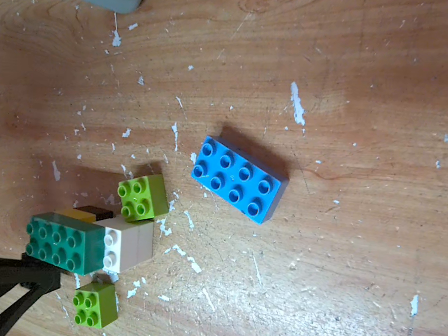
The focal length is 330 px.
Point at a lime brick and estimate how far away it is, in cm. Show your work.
Pixel: (93, 301)
Opposite edges: (75, 306), (117, 303)
Span in pixels = √((117 - 75)² + (306 - 303)²) = 42 px
Actual span ≈ 3.8 cm
Depth = focal length · actual span / span in pixels = 330 · 3.8 / 42 = 29.9 cm
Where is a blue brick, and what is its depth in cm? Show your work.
Pixel: (249, 187)
Opposite edges: (197, 157), (276, 205)
Span in pixels = √((276 - 197)² + (205 - 157)²) = 92 px
Actual span ≈ 6.6 cm
Depth = focal length · actual span / span in pixels = 330 · 6.6 / 92 = 23.7 cm
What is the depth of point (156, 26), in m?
0.27
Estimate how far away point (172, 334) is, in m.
0.28
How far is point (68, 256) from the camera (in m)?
0.25
